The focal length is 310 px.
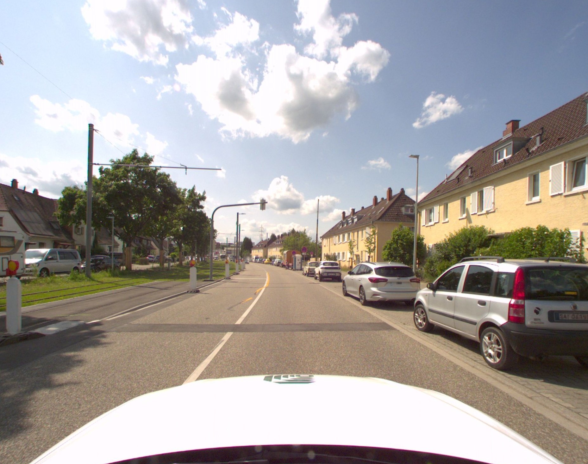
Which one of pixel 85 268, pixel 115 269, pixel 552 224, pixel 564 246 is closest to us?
pixel 564 246

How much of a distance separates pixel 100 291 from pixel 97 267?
1294cm

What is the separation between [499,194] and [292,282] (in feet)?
41.8

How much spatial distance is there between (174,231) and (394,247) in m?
30.8

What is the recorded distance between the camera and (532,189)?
1531 centimetres

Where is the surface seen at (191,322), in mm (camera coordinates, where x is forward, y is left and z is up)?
(7390, 2551, -2236)

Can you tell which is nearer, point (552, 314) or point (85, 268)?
point (552, 314)

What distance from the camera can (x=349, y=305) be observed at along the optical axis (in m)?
10.1

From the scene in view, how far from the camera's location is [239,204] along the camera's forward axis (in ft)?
73.4

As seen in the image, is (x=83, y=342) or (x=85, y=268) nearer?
(x=83, y=342)

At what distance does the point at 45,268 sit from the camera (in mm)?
18778

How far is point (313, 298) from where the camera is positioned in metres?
12.1

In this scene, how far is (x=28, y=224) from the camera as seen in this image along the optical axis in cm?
3472

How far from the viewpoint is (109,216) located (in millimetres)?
27227

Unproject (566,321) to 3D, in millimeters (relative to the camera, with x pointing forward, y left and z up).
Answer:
(3999, -3519, -1156)

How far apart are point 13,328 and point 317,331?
22.4 feet

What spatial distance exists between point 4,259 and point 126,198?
1208 cm

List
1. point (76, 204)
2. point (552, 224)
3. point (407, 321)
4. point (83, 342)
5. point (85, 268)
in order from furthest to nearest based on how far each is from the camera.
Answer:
1. point (76, 204)
2. point (85, 268)
3. point (552, 224)
4. point (407, 321)
5. point (83, 342)

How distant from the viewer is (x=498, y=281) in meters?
4.49

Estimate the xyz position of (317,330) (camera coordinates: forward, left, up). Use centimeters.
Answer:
(657, -52, -213)

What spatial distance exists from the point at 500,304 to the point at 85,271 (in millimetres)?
24564

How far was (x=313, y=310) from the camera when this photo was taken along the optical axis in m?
9.28

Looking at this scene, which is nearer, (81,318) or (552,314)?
(552,314)
